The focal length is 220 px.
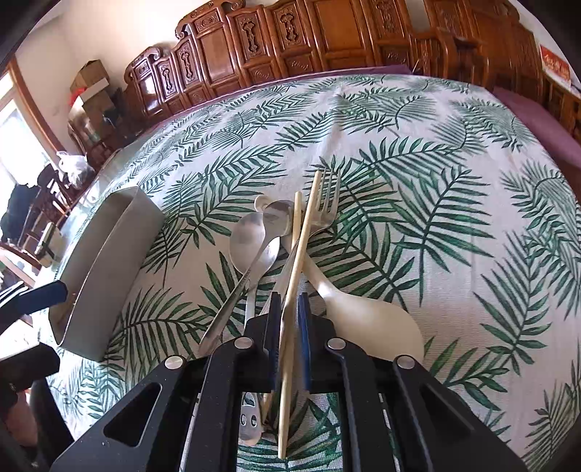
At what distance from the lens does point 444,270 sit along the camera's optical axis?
0.398ft

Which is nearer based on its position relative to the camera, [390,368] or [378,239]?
[390,368]

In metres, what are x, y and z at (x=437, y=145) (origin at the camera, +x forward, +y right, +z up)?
(0.188, 0.163, 0.109)

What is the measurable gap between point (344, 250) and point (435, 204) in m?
0.09

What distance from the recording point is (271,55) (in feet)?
2.80

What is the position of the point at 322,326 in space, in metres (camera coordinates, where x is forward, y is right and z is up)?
(0.092, 0.015, -0.035)

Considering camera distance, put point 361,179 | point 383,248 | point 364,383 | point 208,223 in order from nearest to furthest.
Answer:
point 364,383
point 383,248
point 361,179
point 208,223

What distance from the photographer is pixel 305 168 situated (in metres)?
0.22

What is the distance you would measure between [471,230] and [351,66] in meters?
1.08

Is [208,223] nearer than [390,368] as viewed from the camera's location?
No

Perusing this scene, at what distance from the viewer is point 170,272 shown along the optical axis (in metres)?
0.19

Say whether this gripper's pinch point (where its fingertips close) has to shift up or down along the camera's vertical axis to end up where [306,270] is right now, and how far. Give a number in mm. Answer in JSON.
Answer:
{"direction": "up", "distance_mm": 20}

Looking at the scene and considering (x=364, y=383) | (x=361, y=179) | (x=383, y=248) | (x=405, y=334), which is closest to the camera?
(x=364, y=383)

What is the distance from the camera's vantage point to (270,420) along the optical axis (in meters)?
0.10

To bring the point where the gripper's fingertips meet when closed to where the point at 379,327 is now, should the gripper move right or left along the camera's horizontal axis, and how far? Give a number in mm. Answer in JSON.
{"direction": "right", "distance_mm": 48}

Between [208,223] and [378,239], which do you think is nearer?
[378,239]

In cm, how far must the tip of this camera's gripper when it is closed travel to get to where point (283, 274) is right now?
2.5

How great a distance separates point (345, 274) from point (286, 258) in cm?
4.5

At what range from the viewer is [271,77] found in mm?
950

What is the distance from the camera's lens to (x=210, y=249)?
0.628ft

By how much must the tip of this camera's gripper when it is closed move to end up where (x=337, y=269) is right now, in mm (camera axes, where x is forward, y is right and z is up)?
(18, 31, 20)

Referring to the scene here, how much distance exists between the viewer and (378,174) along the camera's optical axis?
0.606 feet

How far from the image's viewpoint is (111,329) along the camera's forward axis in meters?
0.17

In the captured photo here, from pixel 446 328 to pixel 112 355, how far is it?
0.941ft

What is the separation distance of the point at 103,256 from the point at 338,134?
291 mm

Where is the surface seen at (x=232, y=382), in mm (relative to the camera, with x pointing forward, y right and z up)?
(59, -18, -43)

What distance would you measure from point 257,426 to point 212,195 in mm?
225
